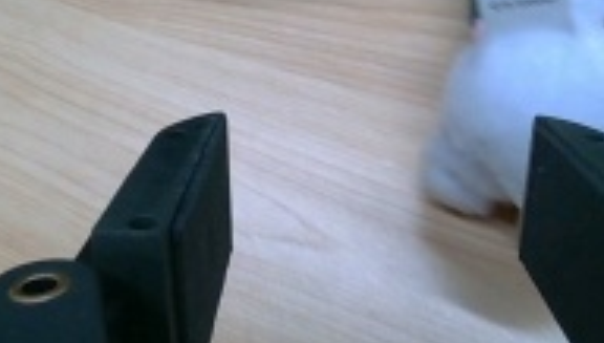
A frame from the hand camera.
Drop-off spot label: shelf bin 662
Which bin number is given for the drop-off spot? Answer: The drop-off spot is bin 662.
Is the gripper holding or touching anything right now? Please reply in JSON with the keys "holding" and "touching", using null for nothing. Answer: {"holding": null, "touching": null}
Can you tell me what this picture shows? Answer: Two dark gripper jaws are open above a light wood-grain surface, with a blurry, pale, rounded object on the right and part of a dark and grey item behind it.
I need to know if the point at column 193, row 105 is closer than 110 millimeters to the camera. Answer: no
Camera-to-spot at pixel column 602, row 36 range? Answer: Its depth is about 130 millimeters.
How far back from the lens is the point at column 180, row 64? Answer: Around 209 millimeters.
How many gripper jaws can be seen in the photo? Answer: Two jaws
